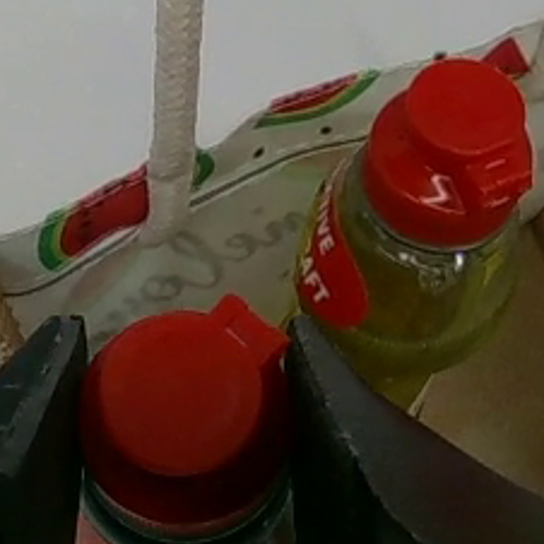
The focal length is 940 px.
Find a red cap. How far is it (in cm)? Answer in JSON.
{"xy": [446, 157], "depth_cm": 16.0}
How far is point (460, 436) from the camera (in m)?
0.33
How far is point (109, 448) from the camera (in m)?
0.12
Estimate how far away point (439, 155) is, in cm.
16.0
